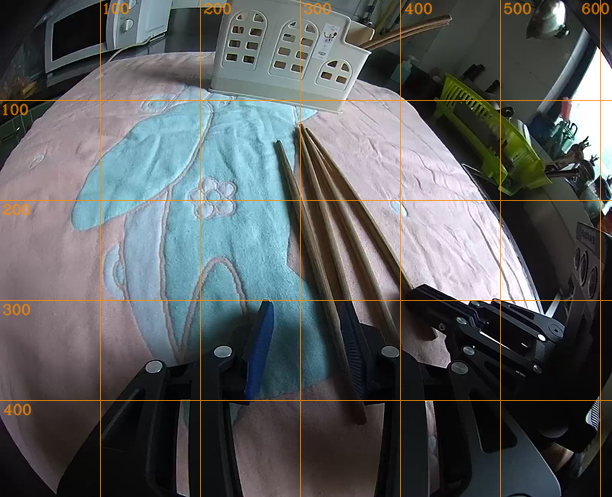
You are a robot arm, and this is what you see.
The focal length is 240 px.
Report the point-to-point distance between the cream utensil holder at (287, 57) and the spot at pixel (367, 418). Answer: About 13.9 inches
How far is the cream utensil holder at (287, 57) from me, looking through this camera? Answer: About 8.6 inches
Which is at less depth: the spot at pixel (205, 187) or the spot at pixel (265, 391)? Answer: The spot at pixel (265, 391)
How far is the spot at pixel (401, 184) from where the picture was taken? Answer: About 9.8 inches
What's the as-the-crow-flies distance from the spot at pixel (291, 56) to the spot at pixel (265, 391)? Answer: About 12.8 inches
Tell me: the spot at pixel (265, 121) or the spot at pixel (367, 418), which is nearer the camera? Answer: The spot at pixel (367, 418)
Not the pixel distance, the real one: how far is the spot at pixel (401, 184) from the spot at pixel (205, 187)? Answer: About 8.1 inches
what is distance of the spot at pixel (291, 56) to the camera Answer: About 8.5 inches
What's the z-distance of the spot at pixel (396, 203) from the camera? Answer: About 9.0 inches
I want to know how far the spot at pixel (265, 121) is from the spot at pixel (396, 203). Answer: About 6.6 inches
